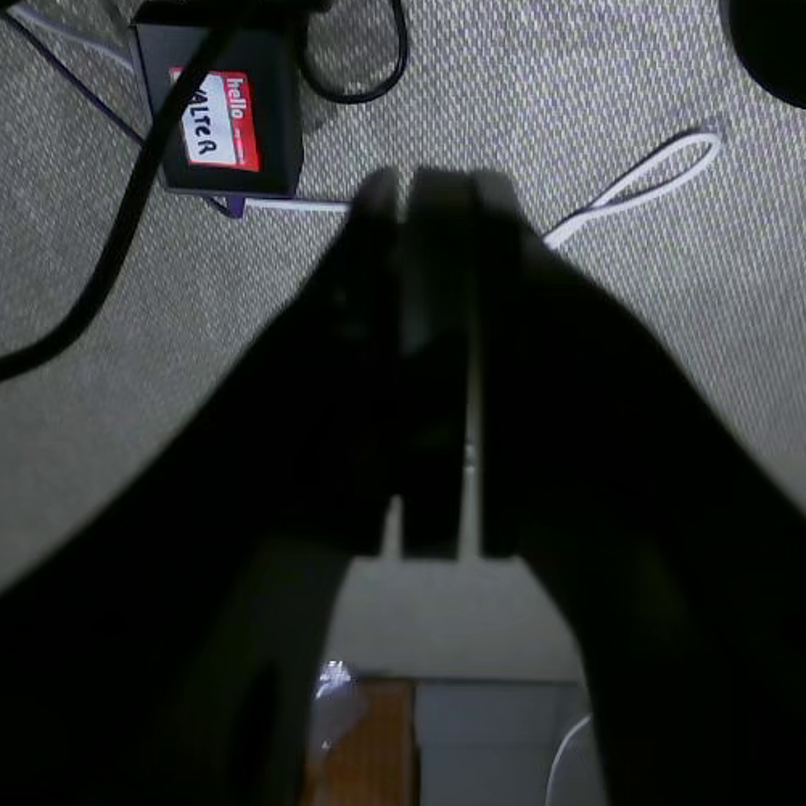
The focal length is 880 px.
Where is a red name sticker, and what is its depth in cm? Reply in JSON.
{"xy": [216, 123], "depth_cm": 59.2}
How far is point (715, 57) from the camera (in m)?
0.65
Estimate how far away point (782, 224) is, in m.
0.77
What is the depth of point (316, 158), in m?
0.72
